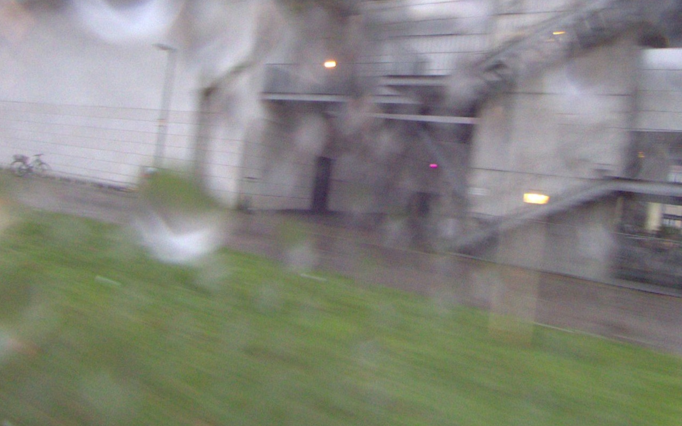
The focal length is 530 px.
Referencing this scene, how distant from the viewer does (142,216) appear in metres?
14.1

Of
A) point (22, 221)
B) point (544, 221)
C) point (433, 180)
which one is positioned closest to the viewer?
point (22, 221)

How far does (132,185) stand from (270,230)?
10.1m

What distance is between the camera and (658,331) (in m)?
7.12

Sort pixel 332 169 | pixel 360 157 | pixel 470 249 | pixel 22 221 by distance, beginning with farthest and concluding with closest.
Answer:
pixel 360 157
pixel 332 169
pixel 470 249
pixel 22 221

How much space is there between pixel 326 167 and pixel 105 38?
11404mm

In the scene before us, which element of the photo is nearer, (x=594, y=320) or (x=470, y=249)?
(x=594, y=320)

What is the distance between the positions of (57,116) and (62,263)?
2294cm

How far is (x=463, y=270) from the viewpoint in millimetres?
10846

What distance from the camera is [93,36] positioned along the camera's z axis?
24815mm

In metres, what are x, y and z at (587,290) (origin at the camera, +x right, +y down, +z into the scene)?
(4.66, 1.42, 9.80)

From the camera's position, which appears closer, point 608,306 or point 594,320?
point 594,320

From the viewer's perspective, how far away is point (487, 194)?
1426 cm

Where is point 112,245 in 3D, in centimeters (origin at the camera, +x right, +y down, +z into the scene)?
(-334, 46, 797)

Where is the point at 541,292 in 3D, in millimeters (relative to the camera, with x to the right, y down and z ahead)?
(3541, 1346, 9202)

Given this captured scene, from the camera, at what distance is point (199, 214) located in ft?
25.5

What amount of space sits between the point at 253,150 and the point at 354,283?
43.2 feet

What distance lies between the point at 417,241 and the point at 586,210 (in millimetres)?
4734

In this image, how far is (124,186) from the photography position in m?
22.4

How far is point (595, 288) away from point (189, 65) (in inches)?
671

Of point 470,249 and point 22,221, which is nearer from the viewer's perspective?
point 22,221

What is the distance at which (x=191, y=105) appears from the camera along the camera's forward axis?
68.9 feet

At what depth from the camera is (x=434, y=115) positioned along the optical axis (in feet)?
57.9
